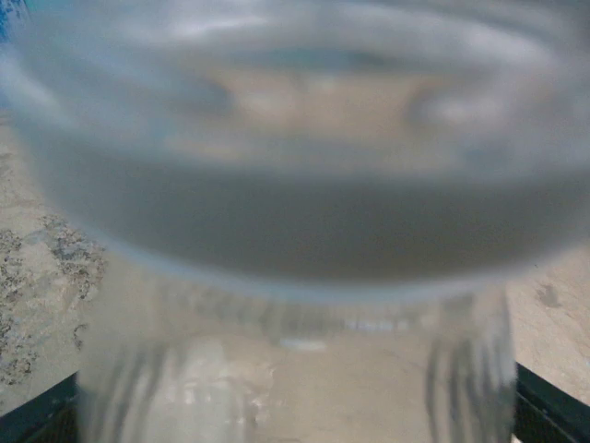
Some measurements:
Q: Quick check: how far is the spot at pixel 545,334 from the spot at pixel 564,260?
a: 166 millimeters
b: 314 millimeters
c: 88 millimeters
A: c
Q: Guess how far the spot at pixel 564,260 is from the lens.
a: 284 millimeters
b: 156 millimeters
A: a
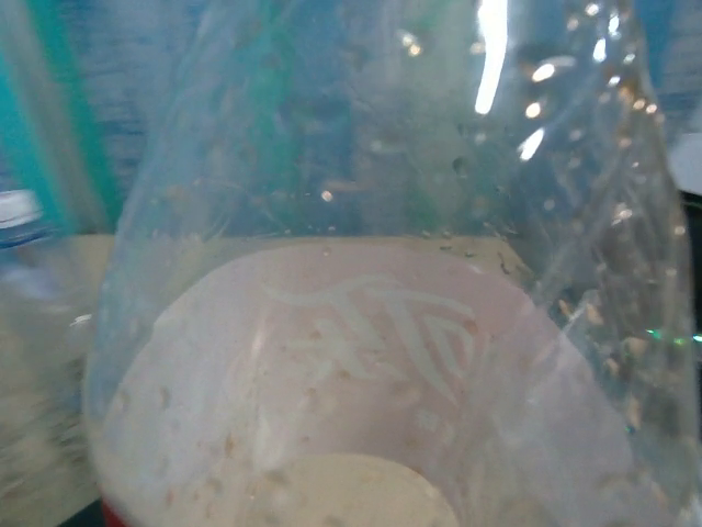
Q: Quick check: how far is the spot at pixel 87,331 from the spot at pixel 63,192?
a: 479 millimeters
b: 227 millimeters
A: a
Q: Guess how far the spot at pixel 81,307 is from the lens.
a: 162 millimeters
b: 335 millimeters
c: 78 millimeters
A: b
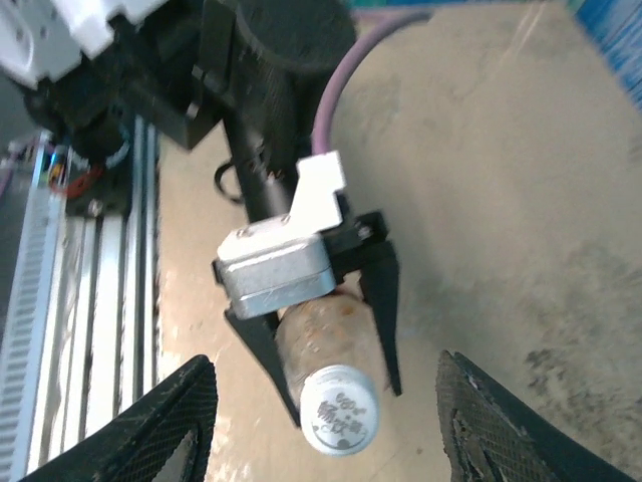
Q: Quick check: how far is the spot at pixel 36,101 from the spot at pixel 450,192?
a: 465 millimeters
b: 664 millimeters
A: a
Q: Guess how far the spot at pixel 450,192 is from the lens.
a: 332 millimeters
b: 507 millimeters
c: 774 millimeters
d: 1181 millimeters
A: b
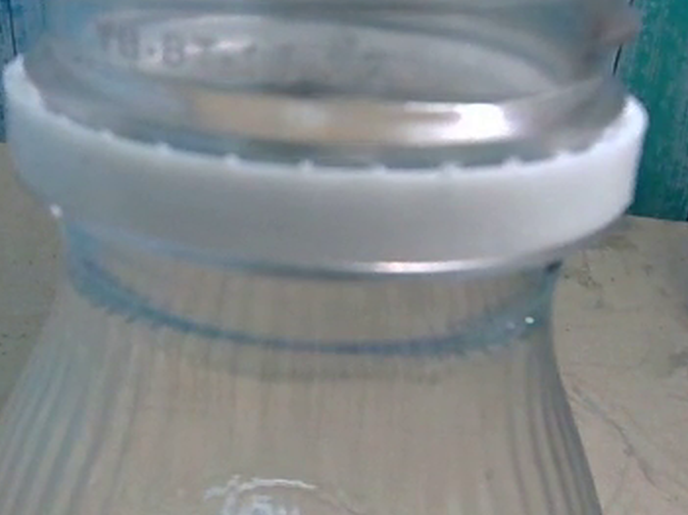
Q: Quick check: how far is the spot at pixel 573,345 from the spot at pixel 10,6?
a: 820 millimeters
b: 529 millimeters
A: b
Q: Guess how far the spot at pixel 275,510 is from the lens.
a: 45 millimeters
b: 27 millimeters
c: 76 millimeters
A: c
